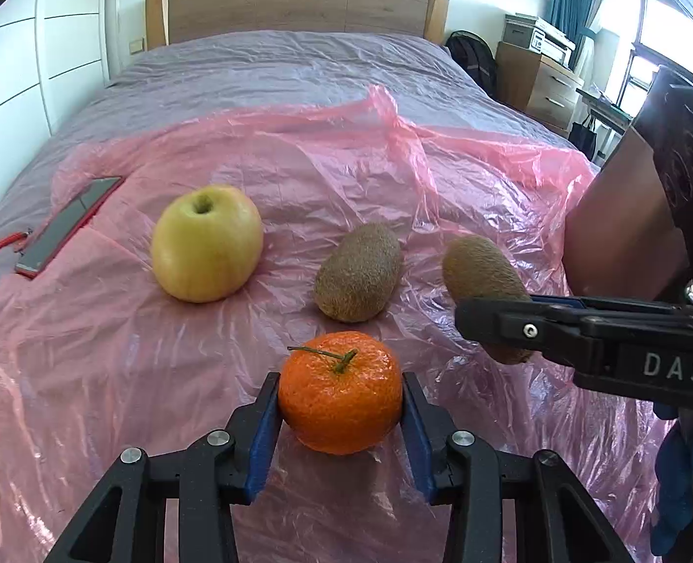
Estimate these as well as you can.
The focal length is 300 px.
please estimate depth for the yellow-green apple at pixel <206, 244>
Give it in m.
0.148 metres
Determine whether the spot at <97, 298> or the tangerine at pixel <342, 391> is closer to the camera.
The tangerine at pixel <342, 391>
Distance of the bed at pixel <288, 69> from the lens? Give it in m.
0.663 metres
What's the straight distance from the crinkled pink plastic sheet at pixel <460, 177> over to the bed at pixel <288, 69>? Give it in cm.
67.5 centimetres
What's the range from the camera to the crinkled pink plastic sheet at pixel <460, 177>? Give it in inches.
10.5 inches
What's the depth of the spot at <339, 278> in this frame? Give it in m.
0.161 metres
